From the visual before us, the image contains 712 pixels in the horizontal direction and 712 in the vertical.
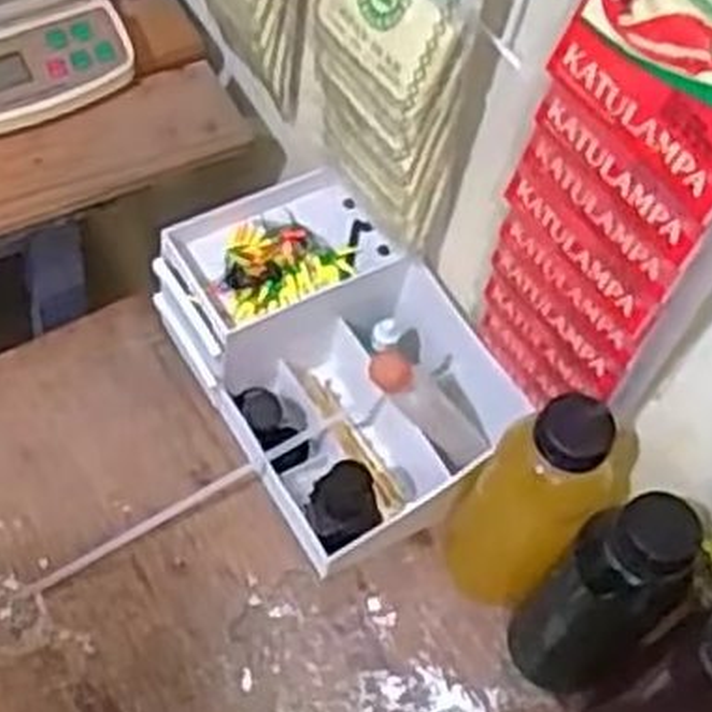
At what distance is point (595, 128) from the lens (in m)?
0.53

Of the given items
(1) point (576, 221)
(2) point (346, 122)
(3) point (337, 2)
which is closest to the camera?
(1) point (576, 221)

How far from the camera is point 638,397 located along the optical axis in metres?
0.67

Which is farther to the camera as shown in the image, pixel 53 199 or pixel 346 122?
pixel 53 199

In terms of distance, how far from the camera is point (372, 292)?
0.79 m

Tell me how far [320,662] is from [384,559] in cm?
8.1

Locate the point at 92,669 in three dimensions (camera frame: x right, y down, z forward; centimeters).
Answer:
(-16.0, 19.1, 71.8)

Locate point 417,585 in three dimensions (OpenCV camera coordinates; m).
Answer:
(0.039, 0.147, 0.775)

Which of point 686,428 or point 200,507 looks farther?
point 200,507

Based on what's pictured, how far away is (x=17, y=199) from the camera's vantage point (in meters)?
0.79

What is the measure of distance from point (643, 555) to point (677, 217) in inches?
7.16

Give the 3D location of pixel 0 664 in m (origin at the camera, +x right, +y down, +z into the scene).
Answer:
(-0.215, 0.187, 0.711)

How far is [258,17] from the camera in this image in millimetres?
770

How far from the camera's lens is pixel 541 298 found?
2.139ft

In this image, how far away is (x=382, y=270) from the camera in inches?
30.90

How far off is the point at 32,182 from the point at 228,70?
0.646 feet

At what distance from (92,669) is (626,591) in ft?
1.04

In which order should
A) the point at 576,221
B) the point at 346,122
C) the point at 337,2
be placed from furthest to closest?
the point at 346,122
the point at 337,2
the point at 576,221

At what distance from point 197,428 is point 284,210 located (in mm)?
159

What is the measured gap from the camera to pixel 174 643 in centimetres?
73.5

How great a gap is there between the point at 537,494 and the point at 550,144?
0.648 feet

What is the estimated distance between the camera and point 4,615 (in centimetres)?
72.6
